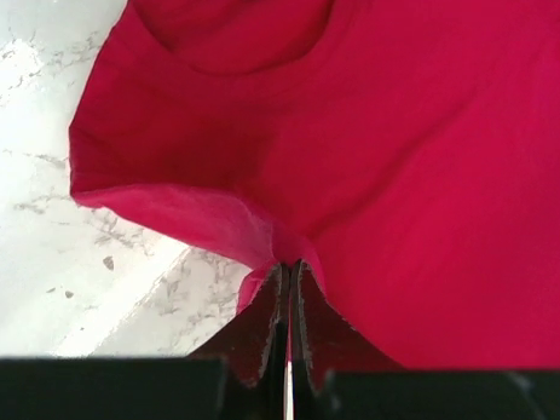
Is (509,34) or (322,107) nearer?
(322,107)

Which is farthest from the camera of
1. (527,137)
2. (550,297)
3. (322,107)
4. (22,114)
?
(550,297)

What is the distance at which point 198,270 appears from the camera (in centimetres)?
35.2

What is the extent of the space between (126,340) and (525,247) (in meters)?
0.375

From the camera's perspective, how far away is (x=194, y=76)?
1.038 feet

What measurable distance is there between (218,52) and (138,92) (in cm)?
5.9

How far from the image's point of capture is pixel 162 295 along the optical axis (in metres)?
0.347

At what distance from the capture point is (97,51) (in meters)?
0.296

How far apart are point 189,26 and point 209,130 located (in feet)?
0.222

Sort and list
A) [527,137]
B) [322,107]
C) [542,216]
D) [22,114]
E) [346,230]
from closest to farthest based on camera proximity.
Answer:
[22,114] → [322,107] → [346,230] → [527,137] → [542,216]

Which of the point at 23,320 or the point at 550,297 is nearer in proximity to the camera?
the point at 23,320

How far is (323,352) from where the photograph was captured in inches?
3.17

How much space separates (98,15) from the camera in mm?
292

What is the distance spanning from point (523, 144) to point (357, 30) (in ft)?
0.647

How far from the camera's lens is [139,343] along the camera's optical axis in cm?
34.9

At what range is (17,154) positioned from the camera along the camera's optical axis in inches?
11.62

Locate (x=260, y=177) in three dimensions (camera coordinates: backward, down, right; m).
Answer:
(-0.349, -0.024, -0.014)

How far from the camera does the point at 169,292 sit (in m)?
0.348

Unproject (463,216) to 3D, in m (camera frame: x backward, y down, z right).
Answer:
(-0.422, 0.005, 0.166)

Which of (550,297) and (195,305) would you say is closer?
(195,305)

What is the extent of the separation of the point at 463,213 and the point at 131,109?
0.960 ft

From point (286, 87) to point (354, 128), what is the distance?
0.064 m

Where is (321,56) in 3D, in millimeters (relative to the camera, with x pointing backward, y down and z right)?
(-342, -111, 30)
